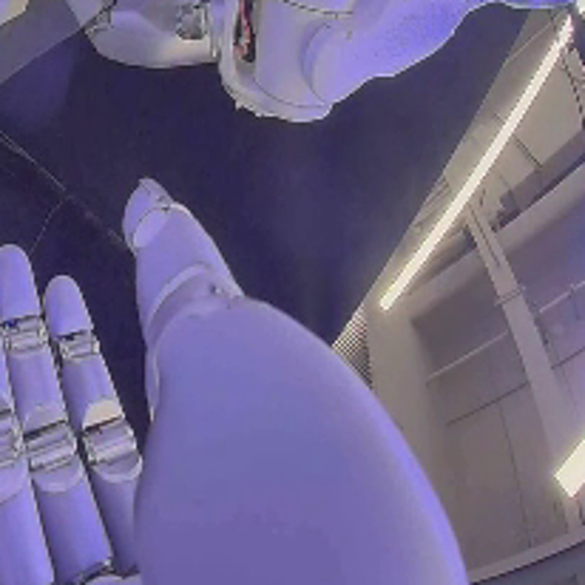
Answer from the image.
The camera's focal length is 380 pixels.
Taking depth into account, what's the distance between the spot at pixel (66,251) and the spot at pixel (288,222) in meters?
They're about 0.69 meters apart.
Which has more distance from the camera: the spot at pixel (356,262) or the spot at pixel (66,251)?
My answer is the spot at pixel (356,262).
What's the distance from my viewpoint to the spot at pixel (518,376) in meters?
Roughly 2.55 meters.
